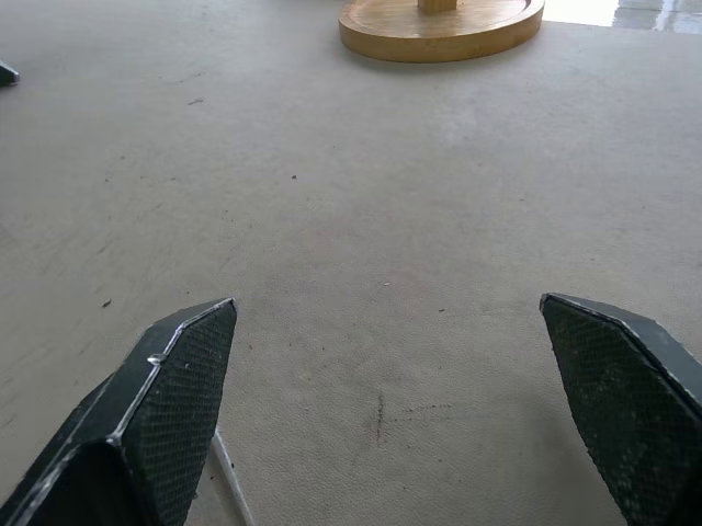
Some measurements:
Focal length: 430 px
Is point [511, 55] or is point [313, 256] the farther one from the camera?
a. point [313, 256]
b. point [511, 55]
b
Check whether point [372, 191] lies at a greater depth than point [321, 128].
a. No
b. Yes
a
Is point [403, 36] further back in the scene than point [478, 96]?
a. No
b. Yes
b
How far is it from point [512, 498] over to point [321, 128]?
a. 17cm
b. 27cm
a
